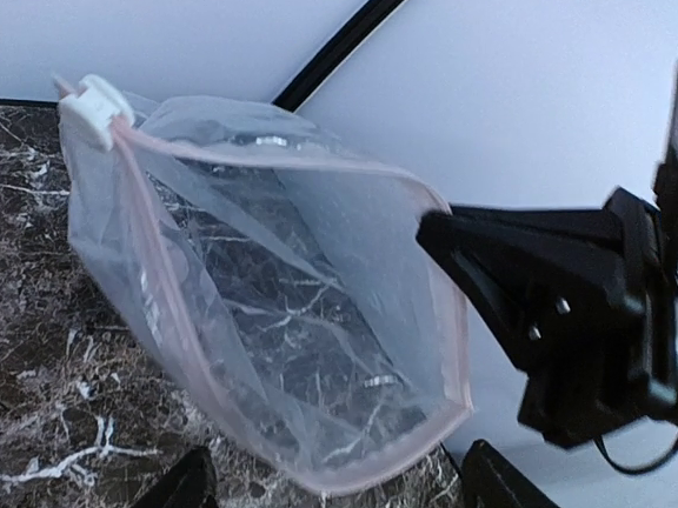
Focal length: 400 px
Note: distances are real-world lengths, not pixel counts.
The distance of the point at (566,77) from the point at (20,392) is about 0.680 m.
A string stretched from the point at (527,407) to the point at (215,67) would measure 0.564 m.
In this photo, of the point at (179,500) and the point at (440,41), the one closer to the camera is the point at (179,500).
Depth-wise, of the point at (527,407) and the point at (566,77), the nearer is the point at (527,407).
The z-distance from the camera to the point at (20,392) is 0.215 m.
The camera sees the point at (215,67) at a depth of 0.523 m.
